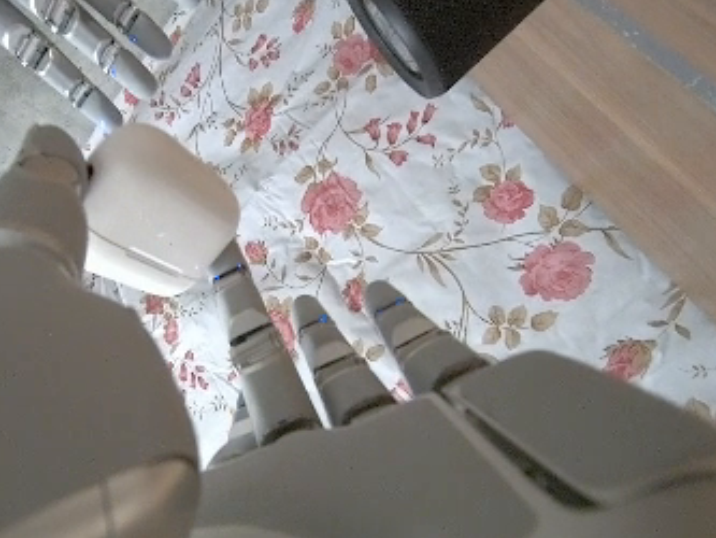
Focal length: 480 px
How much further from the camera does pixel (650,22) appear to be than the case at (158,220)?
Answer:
~16.8 cm.
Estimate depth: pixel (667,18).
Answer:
~29.1 cm.
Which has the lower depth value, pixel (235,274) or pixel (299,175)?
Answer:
Pixel (235,274).
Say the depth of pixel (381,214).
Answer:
~65.3 cm.
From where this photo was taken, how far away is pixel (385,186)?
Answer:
~65.7 cm.
